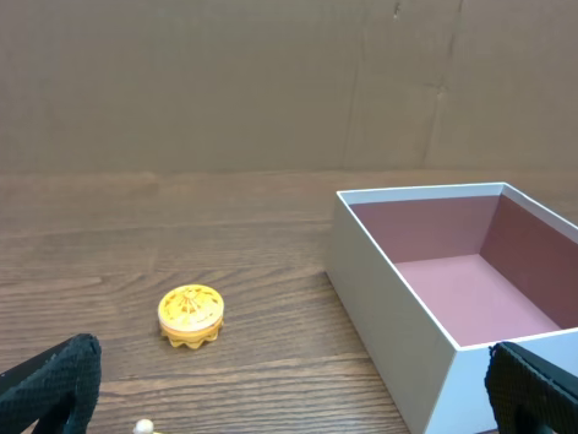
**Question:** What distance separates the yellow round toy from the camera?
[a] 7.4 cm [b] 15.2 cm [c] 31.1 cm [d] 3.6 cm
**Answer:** c

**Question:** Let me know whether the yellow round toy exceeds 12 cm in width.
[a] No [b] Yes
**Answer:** a

